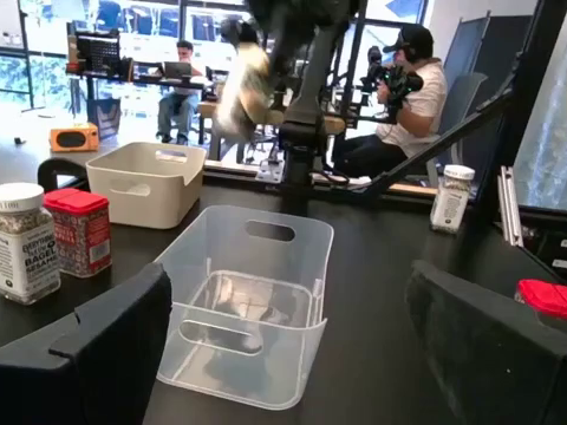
Measure how far the surface at (128, 347) and the surface at (209, 276) are from each other. Use cm. A rough figure will do. approx. 38cm
Which of these is closer to the viewer: the surface at (181, 256) or the surface at (209, 276)? the surface at (181, 256)
Say the depth of the surface at (128, 347). Use cm. A rough figure will do. approx. 7cm
Looking at this photo, what's the depth of the surface at (401, 188) (cm)? A rough figure will do. approx. 86cm
The surface at (493, 370) — depth (cm)? A rough figure will do. approx. 8cm
Relative to the camera, is the surface at (540, 198) nearer than the surface at (135, 73)? True or false? true
